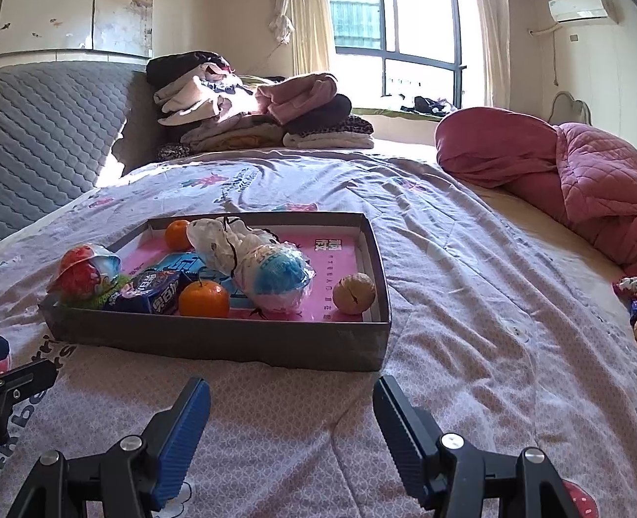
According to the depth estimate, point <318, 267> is 30.0 cm from the camera.
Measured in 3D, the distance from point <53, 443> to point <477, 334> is 30.9 cm.
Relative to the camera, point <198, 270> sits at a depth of 29.6 cm.
